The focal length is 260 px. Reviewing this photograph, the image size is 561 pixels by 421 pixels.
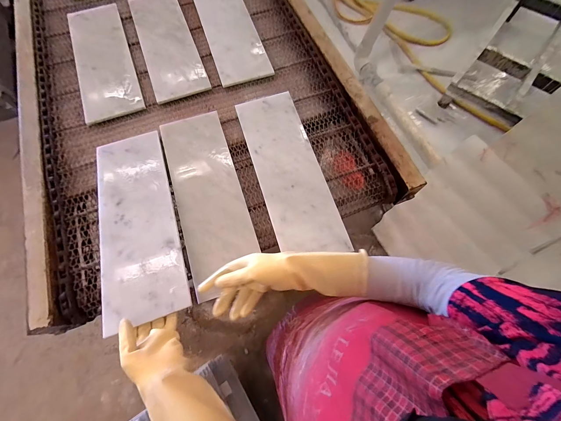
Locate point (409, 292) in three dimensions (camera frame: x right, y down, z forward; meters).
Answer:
(0.184, 0.117, 0.365)

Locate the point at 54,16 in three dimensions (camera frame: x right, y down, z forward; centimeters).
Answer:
(-78.4, -67.1, 88.7)

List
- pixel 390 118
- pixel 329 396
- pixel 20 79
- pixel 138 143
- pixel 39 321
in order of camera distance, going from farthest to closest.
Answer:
pixel 390 118 → pixel 20 79 → pixel 138 143 → pixel 39 321 → pixel 329 396

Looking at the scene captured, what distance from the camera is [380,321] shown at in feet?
0.95

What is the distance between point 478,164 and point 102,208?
1.60m

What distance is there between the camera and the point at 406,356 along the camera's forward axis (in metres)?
0.22

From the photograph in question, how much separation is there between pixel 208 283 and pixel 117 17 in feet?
3.15

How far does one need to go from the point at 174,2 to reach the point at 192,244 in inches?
34.63

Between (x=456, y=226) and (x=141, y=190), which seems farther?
(x=456, y=226)

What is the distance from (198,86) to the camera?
29.48 inches

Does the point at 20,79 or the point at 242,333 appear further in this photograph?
the point at 242,333

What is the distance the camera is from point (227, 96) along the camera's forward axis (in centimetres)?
75.6

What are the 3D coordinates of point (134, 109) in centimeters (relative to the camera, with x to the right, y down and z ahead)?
(-41.3, -28.5, 72.3)

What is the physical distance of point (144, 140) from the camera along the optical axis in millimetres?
675

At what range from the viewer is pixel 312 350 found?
37.8 cm

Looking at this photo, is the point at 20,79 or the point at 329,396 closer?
the point at 329,396

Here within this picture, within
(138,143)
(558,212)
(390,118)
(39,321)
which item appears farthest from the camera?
(390,118)

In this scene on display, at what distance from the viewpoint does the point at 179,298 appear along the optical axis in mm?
476

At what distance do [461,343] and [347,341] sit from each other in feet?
0.41

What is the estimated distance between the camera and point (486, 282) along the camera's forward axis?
0.924ft

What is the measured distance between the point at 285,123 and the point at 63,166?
1.925 ft

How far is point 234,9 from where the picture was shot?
868 mm

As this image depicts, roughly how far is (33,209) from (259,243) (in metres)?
0.55
